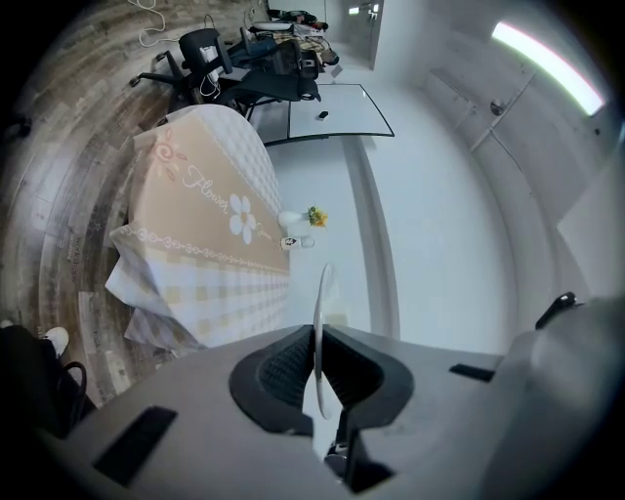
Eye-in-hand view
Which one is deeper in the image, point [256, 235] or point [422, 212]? point [422, 212]
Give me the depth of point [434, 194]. approx. 96.0 cm
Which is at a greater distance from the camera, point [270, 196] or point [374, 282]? point [374, 282]
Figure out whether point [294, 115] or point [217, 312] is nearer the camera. point [217, 312]
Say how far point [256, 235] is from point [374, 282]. approx. 84.2 cm
